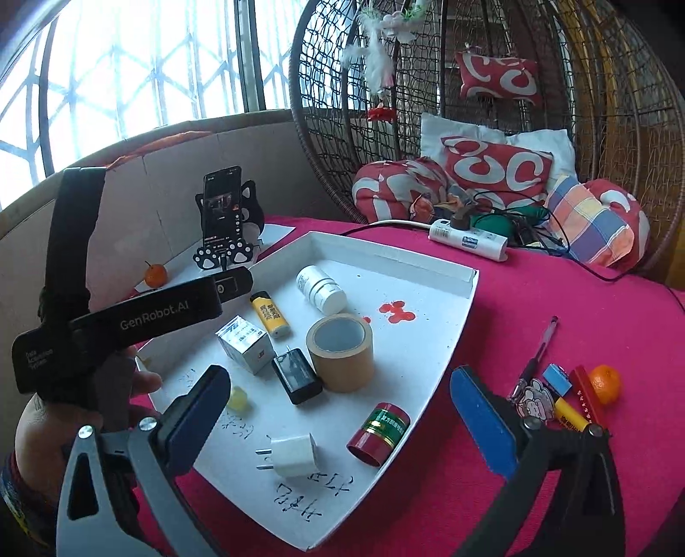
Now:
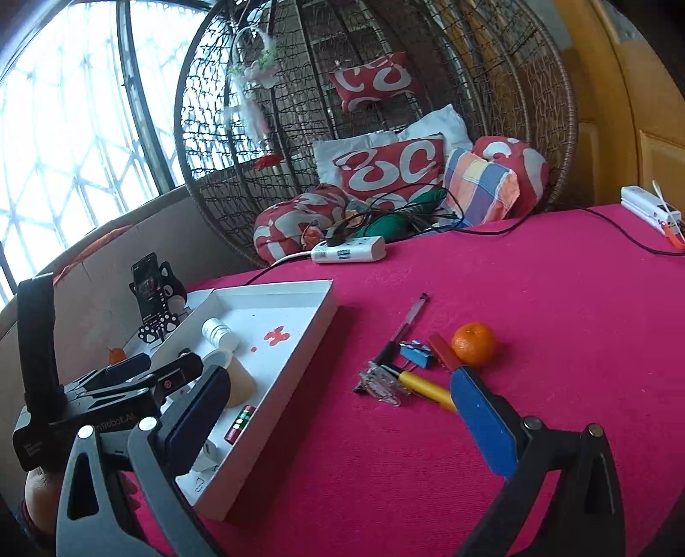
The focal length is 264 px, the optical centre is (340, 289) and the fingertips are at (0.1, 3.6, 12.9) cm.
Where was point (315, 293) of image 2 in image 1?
[448, 276]
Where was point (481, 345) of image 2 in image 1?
[614, 389]
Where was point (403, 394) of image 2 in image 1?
[558, 421]
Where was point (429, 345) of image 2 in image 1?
[573, 375]
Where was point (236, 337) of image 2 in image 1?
[344, 299]
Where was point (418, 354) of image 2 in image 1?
[564, 381]
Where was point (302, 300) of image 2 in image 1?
[425, 277]
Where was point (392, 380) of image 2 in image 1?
[550, 405]
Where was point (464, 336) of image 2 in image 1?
[603, 376]
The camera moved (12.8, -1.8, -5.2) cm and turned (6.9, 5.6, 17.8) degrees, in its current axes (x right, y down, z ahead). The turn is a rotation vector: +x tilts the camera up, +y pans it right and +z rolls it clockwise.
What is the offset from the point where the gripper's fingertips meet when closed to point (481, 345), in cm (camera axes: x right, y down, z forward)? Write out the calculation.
Match in image 1: (614, 389)
Lens distortion: too large to triangulate
Estimated depth: about 18.6 cm
Right of the camera: about 11.3 cm
Down from the camera: about 4.5 cm
From the fingertips = (right, down, depth) - fingertips = (11.3, 4.5, 18.6) - (0.1, 3.6, 12.9) = (11.2, 0.9, 5.7) cm
Between the fingers? no
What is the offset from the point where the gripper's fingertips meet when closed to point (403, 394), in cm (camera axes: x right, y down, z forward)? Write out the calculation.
Match in image 1: (558, 421)
Lens distortion: too large to triangulate
Estimated depth: about 20.0 cm
Right of the camera: about 5.1 cm
Down from the camera: about 8.6 cm
From the fingertips = (right, down, depth) - fingertips = (5.1, 8.6, 20.0) - (0.1, 3.6, 12.9) = (5.0, 5.0, 7.1) cm
Between the fingers? no
